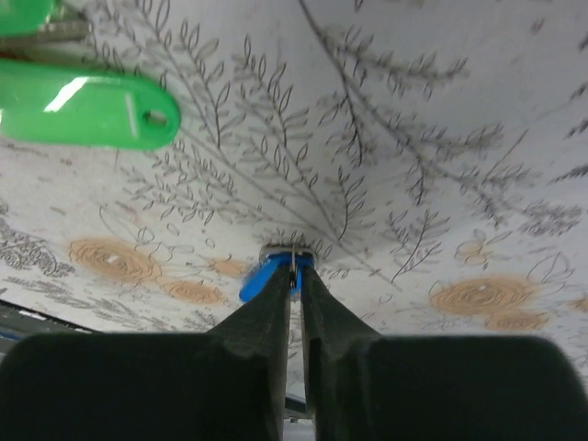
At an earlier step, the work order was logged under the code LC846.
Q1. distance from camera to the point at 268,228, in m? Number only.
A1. 0.134

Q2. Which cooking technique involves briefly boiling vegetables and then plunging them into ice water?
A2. Blanching

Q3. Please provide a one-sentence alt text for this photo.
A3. A dark gripper reaches toward a small blue object on a patterned surface, with a glossy green item nearby.

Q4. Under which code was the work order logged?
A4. LC846

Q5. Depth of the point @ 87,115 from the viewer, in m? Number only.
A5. 0.091

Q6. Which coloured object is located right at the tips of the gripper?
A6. The small blue object

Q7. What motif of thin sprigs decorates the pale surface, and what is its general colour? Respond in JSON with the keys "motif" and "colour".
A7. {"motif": "leafy branches", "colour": "grey"}

